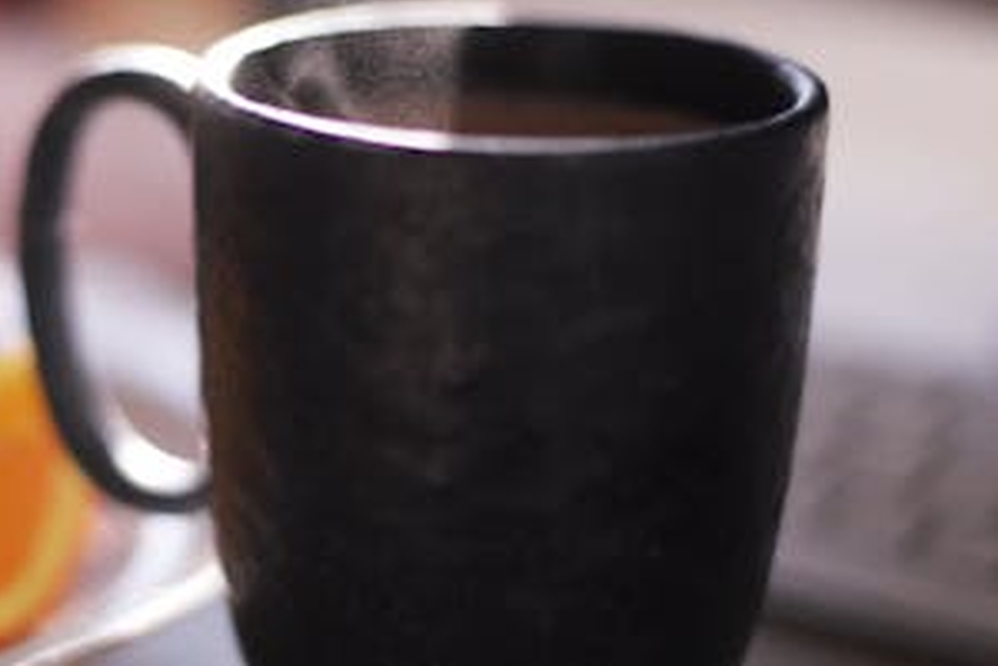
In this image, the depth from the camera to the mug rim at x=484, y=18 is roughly 0.562 m.
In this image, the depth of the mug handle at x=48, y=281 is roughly 0.576 m.
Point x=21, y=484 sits 0.599 m from the camera.
